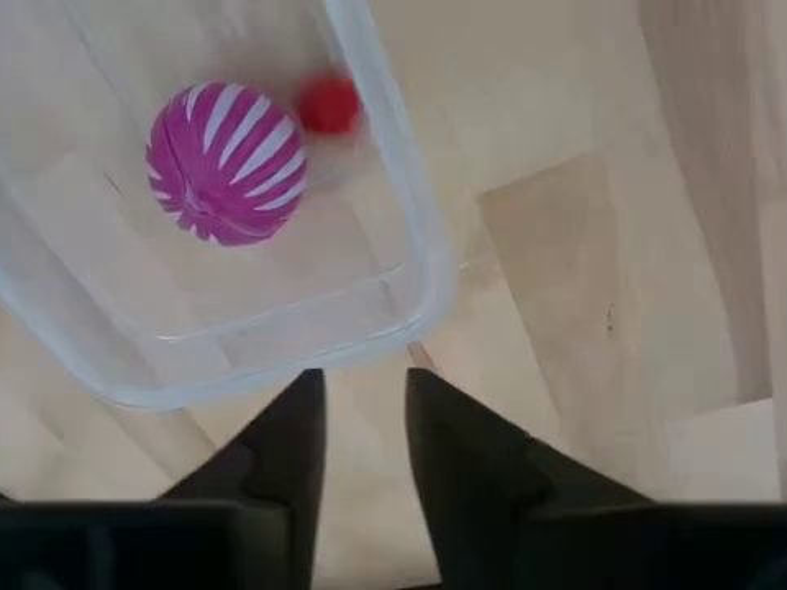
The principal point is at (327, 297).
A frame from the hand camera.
Quick one: the magenta striped ball relative to the gripper fingertips, in cm, axes x right, y down, z forward? [-4.1, -6.4, 5.4]
